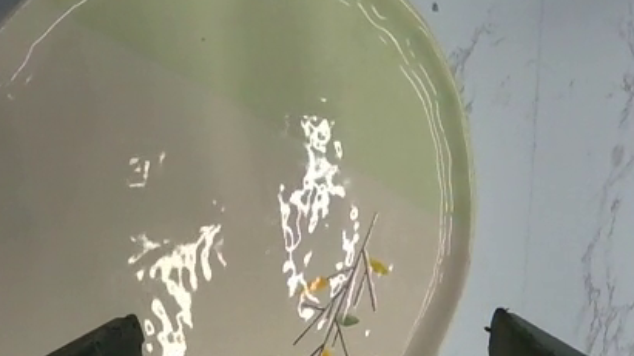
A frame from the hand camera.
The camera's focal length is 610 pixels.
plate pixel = x=187, y=205
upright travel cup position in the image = Upright travel cup not found.
